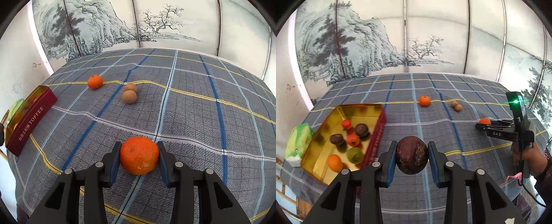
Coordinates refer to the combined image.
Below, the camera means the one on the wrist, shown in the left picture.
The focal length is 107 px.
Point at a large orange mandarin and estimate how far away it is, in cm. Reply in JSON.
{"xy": [139, 156], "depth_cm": 9.0}
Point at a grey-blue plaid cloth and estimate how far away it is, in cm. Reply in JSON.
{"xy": [198, 107], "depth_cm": 16.4}
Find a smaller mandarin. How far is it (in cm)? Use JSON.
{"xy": [95, 81], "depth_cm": 22.6}
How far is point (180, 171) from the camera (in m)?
0.069
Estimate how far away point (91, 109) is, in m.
0.194
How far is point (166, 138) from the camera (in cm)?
13.5
